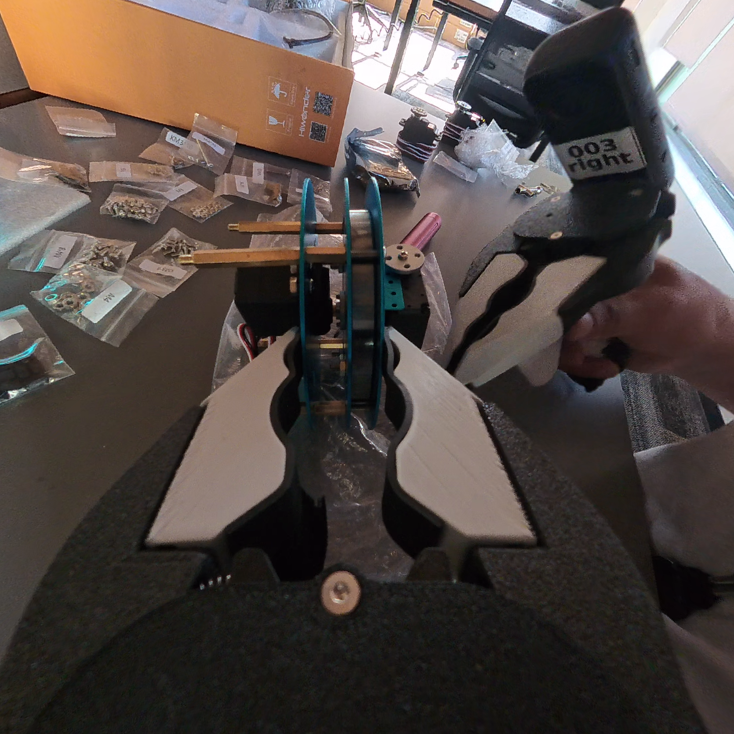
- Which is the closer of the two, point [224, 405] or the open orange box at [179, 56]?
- Point [224, 405].
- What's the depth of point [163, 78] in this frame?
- 0.30 m.
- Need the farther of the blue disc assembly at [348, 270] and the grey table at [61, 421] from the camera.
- The grey table.
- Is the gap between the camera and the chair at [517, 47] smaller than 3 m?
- Yes.
